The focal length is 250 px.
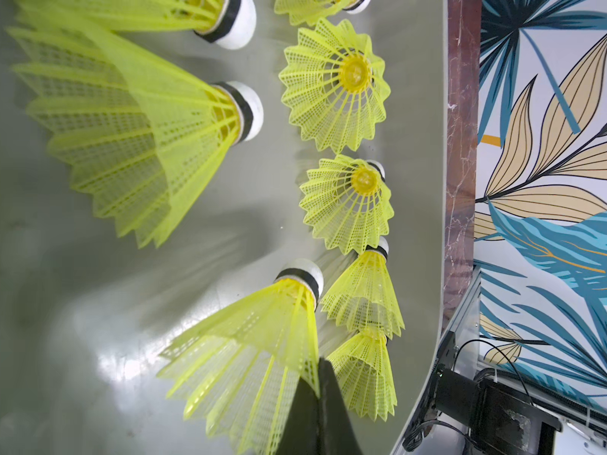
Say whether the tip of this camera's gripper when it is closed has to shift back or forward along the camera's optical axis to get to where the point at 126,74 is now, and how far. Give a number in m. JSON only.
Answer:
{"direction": "back", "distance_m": 0.028}

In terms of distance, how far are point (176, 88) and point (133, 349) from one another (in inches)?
4.23

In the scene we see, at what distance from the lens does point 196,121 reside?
0.279 feet

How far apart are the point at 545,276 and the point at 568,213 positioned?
0.460 ft

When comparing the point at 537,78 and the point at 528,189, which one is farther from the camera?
the point at 528,189

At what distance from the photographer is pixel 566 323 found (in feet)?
1.713

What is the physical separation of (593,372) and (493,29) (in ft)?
2.275

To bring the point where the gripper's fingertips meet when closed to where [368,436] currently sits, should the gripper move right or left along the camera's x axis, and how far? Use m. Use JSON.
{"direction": "right", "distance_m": 0.048}

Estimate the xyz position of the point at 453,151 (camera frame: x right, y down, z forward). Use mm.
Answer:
(241, -114, 394)

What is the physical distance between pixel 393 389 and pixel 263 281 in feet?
0.454

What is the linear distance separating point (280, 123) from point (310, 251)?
0.086 m

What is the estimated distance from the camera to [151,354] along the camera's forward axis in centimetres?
12.6

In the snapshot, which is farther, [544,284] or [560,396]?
[560,396]

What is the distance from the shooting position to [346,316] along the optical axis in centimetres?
22.2

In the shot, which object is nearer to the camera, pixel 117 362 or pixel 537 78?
pixel 117 362

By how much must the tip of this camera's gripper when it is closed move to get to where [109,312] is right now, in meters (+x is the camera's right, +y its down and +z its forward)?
(-0.087, -0.016, 0.017)

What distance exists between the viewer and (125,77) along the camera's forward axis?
2.64 inches

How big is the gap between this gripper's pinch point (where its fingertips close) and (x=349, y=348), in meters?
0.140

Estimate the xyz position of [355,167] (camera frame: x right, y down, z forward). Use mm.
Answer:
(40, -43, 194)

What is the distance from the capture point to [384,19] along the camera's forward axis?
0.195m

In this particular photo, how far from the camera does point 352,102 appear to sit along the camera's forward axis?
7.11 inches

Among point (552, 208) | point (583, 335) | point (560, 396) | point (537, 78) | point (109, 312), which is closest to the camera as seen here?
point (109, 312)

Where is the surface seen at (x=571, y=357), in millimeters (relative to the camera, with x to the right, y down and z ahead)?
(600, 273, 539)

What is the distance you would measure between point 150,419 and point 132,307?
5.5cm

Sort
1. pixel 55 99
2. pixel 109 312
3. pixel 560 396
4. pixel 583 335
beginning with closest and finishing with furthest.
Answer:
1. pixel 55 99
2. pixel 109 312
3. pixel 583 335
4. pixel 560 396

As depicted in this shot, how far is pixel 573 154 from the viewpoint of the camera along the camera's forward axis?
0.426 m

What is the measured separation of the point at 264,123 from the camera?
0.152 meters
